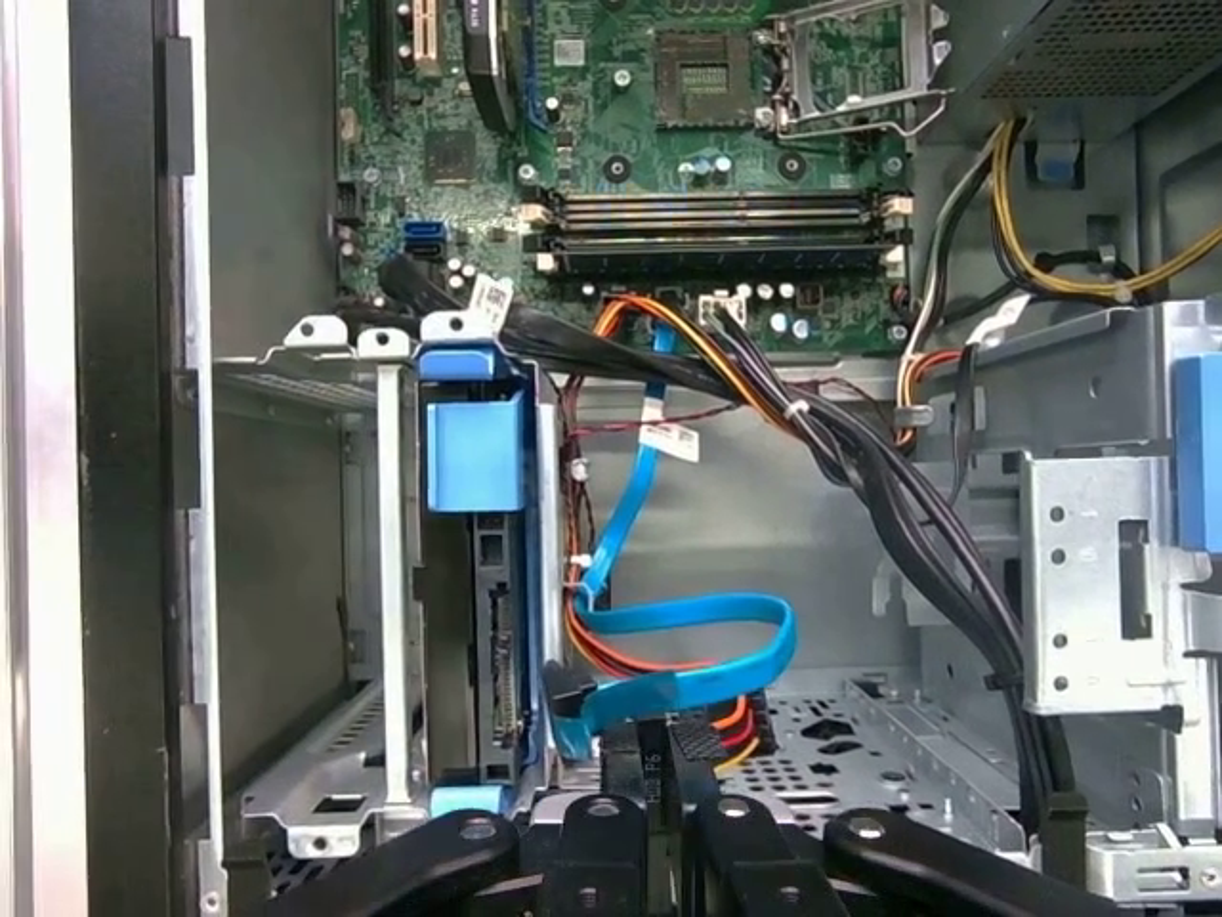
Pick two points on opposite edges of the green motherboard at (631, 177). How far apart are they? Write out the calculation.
True span ~ 24.2 cm
Opposite edges: (340, 177), (905, 177)
Span in pixels = 905 - 340 = 565 px
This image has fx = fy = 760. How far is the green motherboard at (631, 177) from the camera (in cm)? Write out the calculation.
Depth = focal length * true span / span in pixels = 760 * 24.2 / 565 = 32.6 cm
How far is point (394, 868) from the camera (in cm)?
9.8
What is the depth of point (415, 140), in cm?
32.3
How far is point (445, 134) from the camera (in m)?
0.323
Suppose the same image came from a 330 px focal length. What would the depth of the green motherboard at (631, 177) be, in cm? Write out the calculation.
Depth = focal length * true span / span in pixels = 330 * 24.2 / 565 = 14.1 cm
